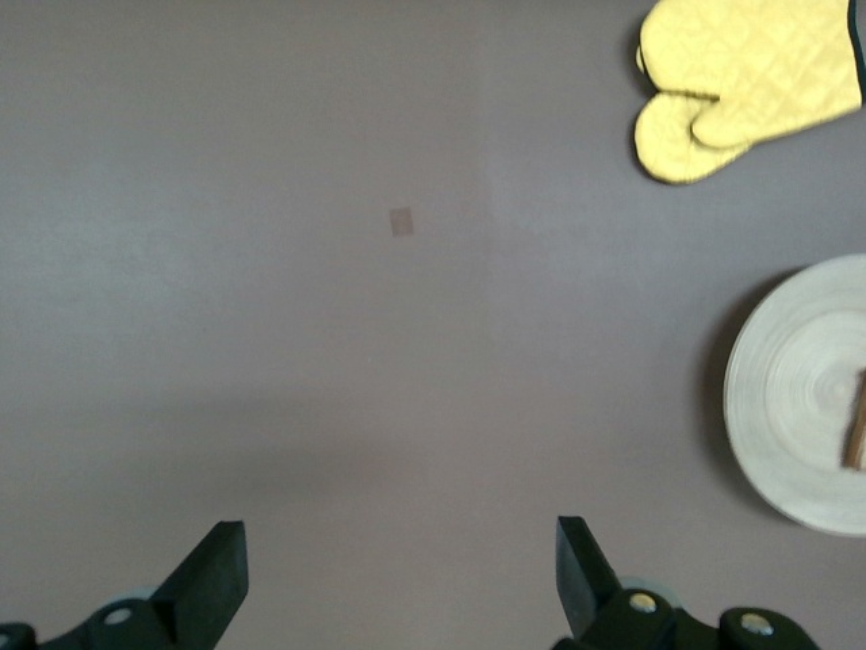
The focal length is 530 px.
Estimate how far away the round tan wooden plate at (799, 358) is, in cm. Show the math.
True span: about 26.4 cm
Edges: (794, 275), (794, 519)
Span in the image = 519 - 275 = 244 px
Distance = focal length * true span / span in the image = 530 * 26.4 / 244 = 57.3 cm
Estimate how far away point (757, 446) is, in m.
0.566
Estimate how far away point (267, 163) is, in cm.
57.8
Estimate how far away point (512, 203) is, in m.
0.582
